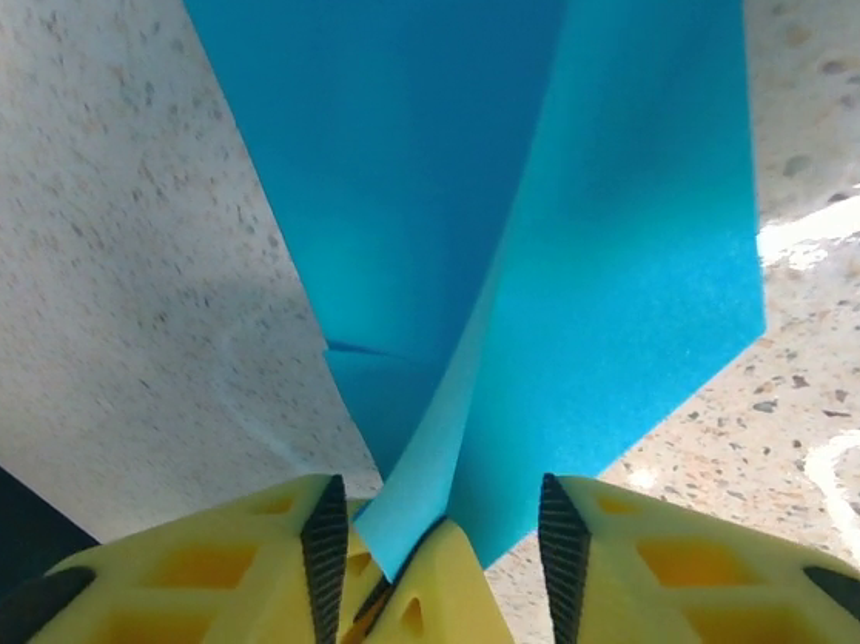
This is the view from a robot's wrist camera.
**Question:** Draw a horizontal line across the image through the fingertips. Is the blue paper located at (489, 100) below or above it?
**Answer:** above

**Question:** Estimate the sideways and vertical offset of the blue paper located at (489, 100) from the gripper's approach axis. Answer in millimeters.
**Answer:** right by 8 millimeters and up by 54 millimeters

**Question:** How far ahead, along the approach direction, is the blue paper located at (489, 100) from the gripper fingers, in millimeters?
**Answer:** 38 millimeters

